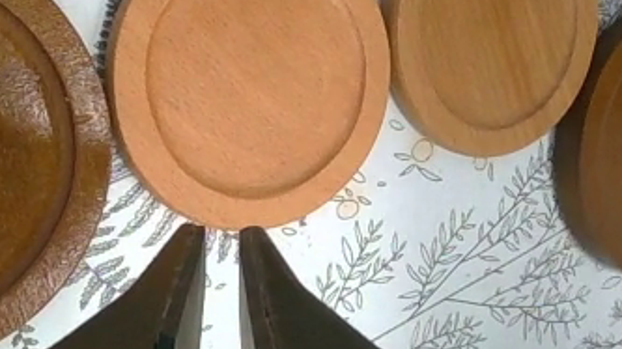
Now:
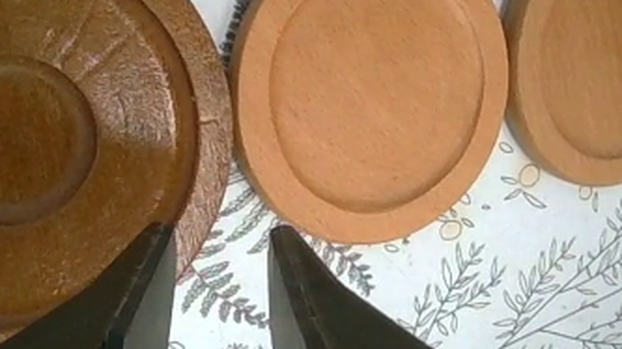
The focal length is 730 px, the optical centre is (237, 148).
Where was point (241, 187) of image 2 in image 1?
[130, 183]
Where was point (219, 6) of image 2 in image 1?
[91, 6]
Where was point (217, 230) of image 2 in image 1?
[108, 226]
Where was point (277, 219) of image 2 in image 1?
[168, 211]
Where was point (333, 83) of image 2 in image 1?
[212, 74]
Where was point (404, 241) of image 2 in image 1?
[300, 223]
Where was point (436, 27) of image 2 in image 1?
[312, 12]
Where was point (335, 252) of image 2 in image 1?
[232, 240]
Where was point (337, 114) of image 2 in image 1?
[219, 104]
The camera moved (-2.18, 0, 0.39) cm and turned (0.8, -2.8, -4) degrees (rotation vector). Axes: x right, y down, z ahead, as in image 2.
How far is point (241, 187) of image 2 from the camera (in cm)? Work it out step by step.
In image 1: (130, 183)
Lens distortion: small
With the camera's turn undone = (130, 183) rotated by (-0.8, 2.8, 4) degrees = (164, 187)
Disparity in x = 164 - 241 = -77 px
Pixels from centre = 164 - 237 = -73 px
Depth = (focal length * move right - pixels from centre * move ahead) / disparity = (730 * (-2.18) - (-73) * 0.39) / (-77) = (-1591.4 - (-28.47)) / (-77) = -1562.93 / (-77) = 20.3 cm
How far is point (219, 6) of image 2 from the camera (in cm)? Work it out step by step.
In image 1: (91, 6)
Lens distortion: small
With the camera's turn undone = (91, 6) rotated by (-0.8, 2.8, 4) degrees = (138, 9)
Disparity in x = 138 - 219 = -81 px
Pixels from centre = 138 - 237 = -99 px
Depth = (focal length * move right - pixels from centre * move ahead) / disparity = (730 * (-2.18) - (-99) * 0.39) / (-81) = (-1591.4 - (-38.61)) / (-81) = -1552.79 / (-81) = 19.2 cm
